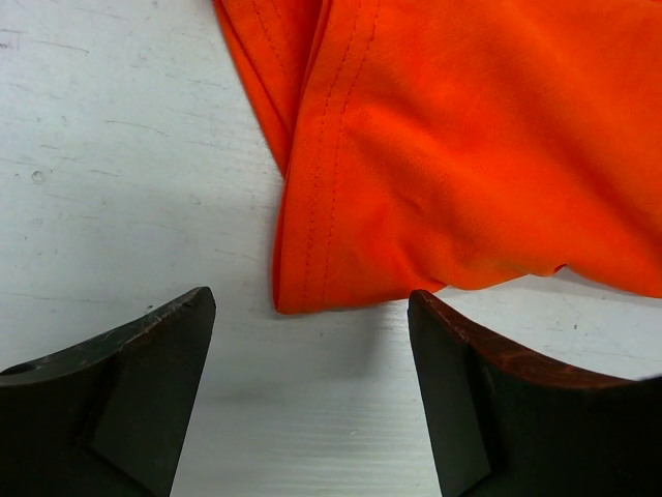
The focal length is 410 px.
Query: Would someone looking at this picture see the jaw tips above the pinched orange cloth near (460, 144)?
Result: no
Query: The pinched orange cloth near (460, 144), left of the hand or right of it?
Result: right
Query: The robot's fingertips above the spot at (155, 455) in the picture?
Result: yes
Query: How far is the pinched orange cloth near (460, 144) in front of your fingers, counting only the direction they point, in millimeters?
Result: 47
